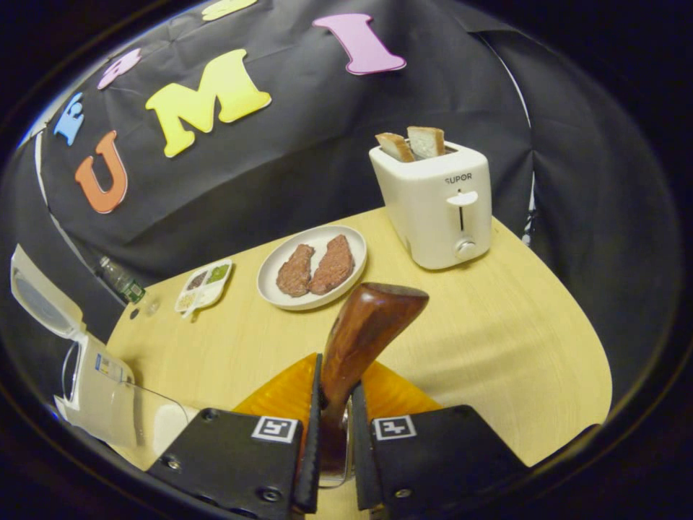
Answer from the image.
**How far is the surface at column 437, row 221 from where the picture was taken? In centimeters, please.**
24.3 cm from the camera.

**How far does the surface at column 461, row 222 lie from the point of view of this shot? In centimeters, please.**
The surface at column 461, row 222 sits about 23.9 cm away.

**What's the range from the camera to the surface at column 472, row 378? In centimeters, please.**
It's roughly 17.3 cm from the lens.

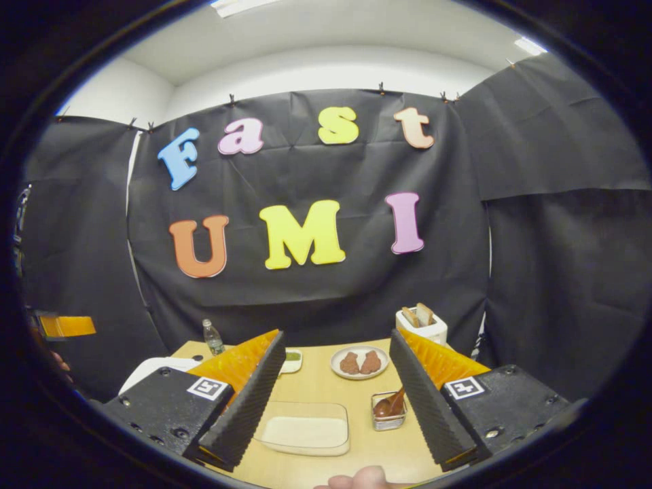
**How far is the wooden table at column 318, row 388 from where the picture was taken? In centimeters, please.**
51.5 cm from the camera.

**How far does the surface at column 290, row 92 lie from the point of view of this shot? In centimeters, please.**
The surface at column 290, row 92 sits about 91.0 cm away.

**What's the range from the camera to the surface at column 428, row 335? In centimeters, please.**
It's roughly 52.2 cm from the lens.

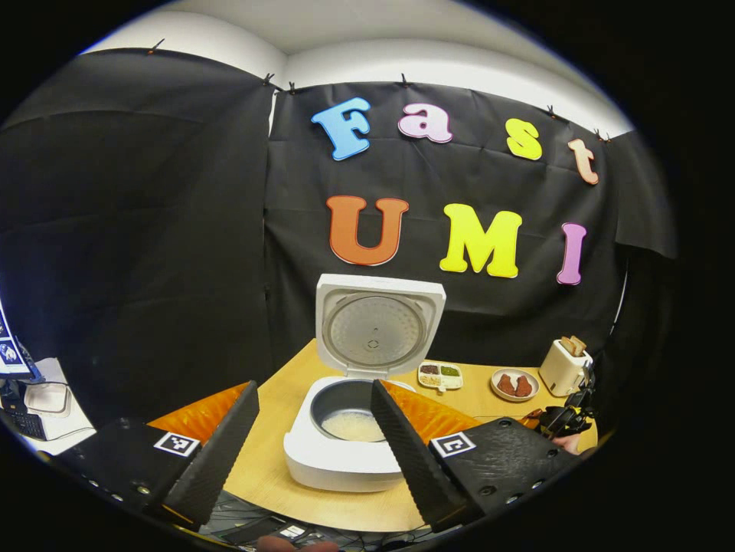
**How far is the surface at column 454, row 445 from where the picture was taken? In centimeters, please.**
6.6 cm from the camera.

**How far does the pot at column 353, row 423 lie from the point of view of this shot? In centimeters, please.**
The pot at column 353, row 423 sits about 43.9 cm away.

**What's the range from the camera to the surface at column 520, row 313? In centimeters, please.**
It's roughly 88.8 cm from the lens.

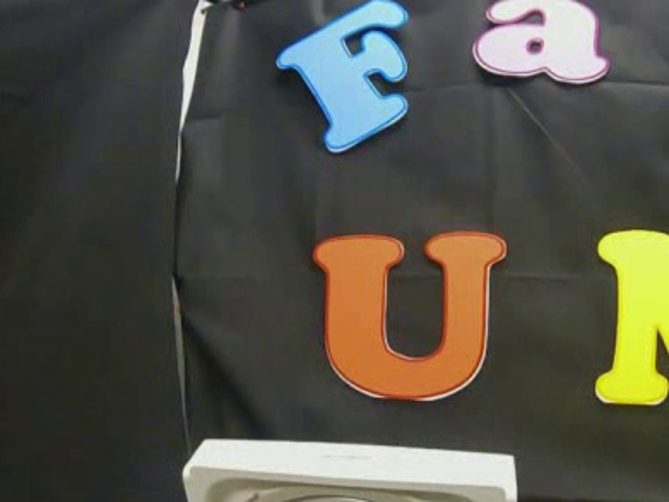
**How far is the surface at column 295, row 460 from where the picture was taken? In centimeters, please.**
32.5 cm from the camera.

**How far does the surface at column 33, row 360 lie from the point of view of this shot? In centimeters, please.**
The surface at column 33, row 360 sits about 76.7 cm away.

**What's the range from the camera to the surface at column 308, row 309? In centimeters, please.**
It's roughly 96.2 cm from the lens.

